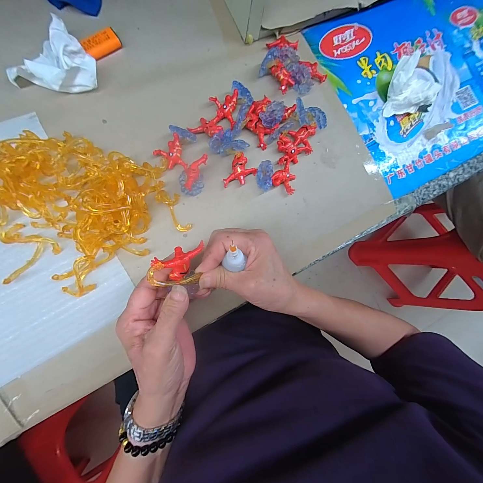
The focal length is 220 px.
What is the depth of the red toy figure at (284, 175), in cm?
29.6
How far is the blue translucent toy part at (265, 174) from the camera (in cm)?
28.4
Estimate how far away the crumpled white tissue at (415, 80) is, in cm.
32.6
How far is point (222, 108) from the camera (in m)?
0.281
